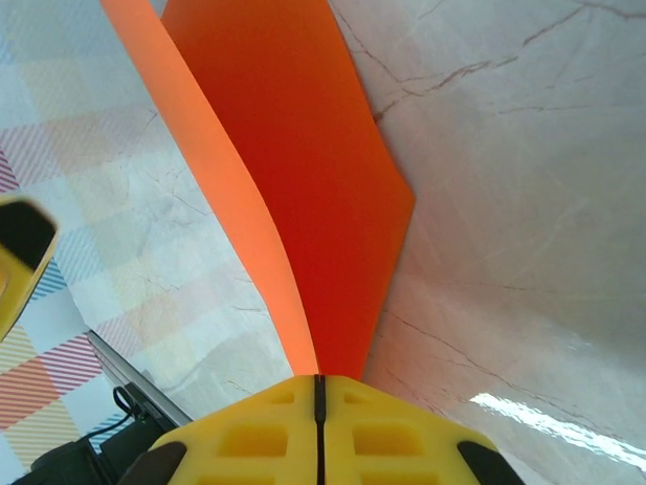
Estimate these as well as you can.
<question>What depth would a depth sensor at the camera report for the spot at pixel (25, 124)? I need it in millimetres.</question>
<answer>392</answer>
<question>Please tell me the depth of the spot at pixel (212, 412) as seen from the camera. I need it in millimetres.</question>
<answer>319</answer>
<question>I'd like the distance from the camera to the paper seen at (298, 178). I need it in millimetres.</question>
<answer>89</answer>
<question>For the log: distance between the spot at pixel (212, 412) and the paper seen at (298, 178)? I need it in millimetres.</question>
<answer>285</answer>
